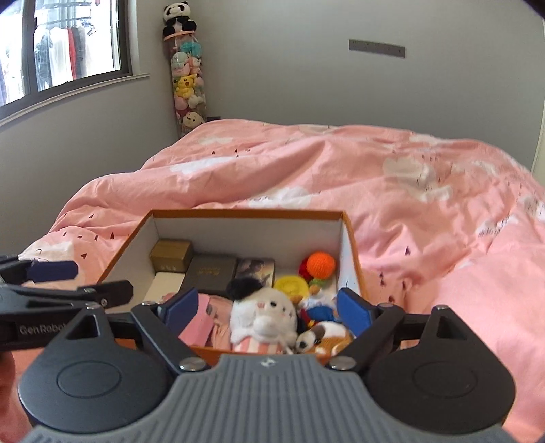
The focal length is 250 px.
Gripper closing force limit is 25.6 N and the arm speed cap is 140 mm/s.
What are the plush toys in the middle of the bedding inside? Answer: Box
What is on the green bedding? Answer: The bedding is pink, with an open box on it.
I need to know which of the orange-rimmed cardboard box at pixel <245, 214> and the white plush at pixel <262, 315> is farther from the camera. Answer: orange-rimmed cardboard box
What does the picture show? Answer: A black two-fingered gripper reaches toward an open box of plush toys and small boxes on pink bedding, with a window and a hanging string of plush toys behind.
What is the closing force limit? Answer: The closing force limit is 25.6 N.
